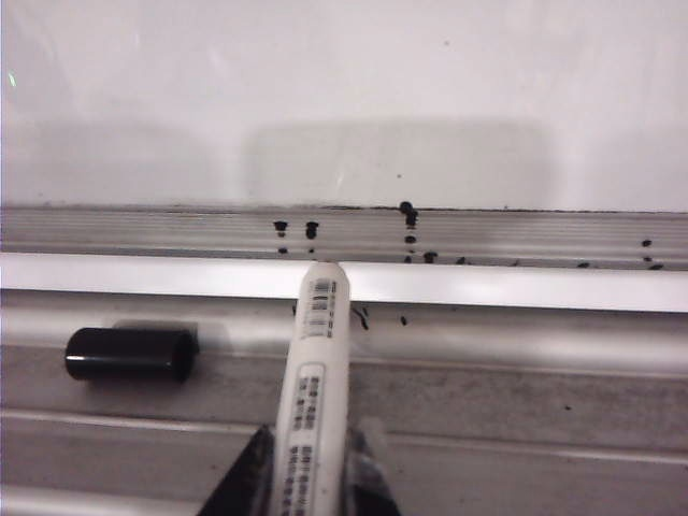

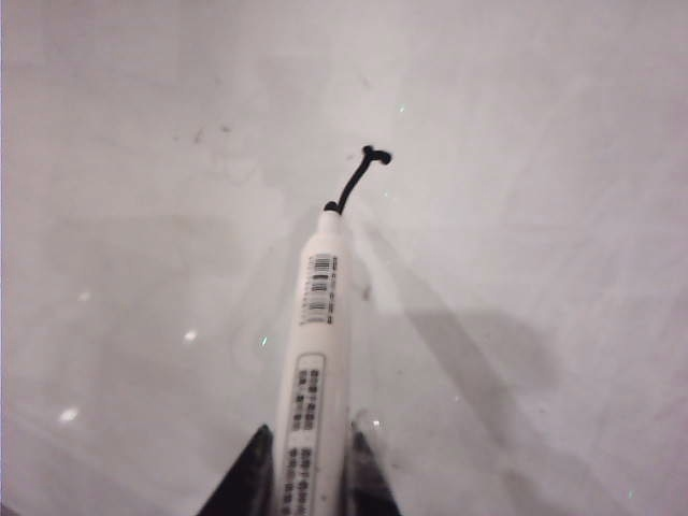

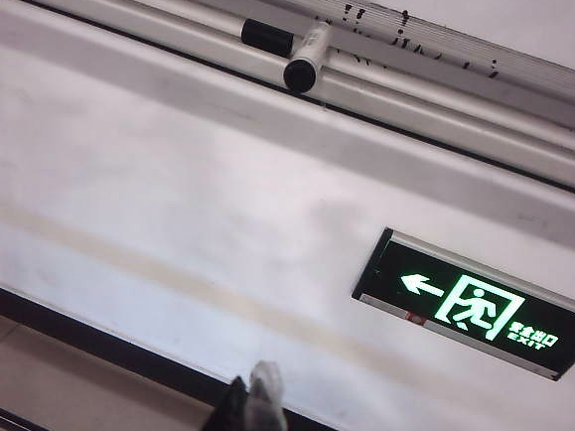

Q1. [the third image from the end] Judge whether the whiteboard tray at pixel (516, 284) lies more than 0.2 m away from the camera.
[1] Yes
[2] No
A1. 2

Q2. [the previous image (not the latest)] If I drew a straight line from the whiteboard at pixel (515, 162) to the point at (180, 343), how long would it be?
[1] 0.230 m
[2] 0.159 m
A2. 2

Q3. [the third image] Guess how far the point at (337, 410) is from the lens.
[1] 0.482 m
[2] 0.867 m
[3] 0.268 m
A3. 2

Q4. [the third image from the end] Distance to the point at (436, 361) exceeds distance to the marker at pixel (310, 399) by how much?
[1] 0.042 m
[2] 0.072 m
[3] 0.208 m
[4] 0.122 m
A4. 1

